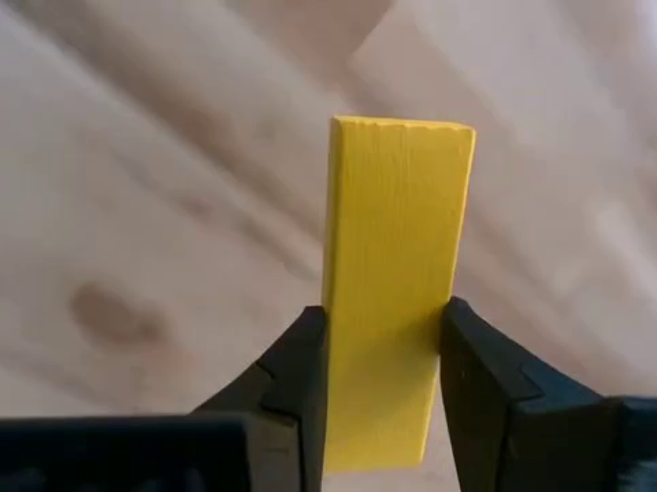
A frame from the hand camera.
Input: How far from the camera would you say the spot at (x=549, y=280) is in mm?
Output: about 208 mm
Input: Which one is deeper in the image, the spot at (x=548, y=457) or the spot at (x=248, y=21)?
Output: the spot at (x=248, y=21)
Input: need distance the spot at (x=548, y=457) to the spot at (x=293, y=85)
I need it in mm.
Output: about 134 mm
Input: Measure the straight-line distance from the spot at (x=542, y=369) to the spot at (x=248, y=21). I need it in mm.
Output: about 131 mm
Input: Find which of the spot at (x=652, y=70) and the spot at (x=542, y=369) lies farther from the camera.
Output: the spot at (x=652, y=70)
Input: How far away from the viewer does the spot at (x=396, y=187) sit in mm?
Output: about 89 mm
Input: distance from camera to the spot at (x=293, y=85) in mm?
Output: about 151 mm
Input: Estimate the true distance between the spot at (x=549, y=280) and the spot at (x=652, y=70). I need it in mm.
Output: about 103 mm
